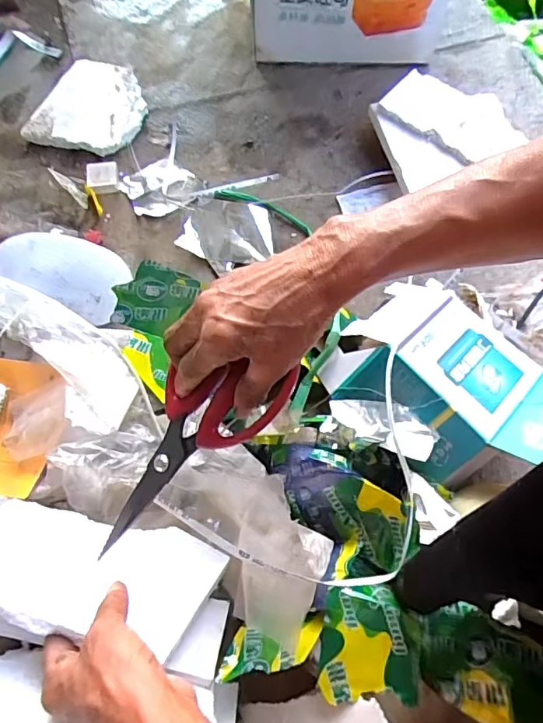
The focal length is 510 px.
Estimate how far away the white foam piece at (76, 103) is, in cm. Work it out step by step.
Edges: (23, 124), (143, 123)
True size: about 15.3 cm
Size in pixels = sqrt((143 - 23)^2 + (124 - 123)^2) = 120 px
Distance = focal length * true size / size in pixels = 510 * 15.3 / 120 = 65.0 cm
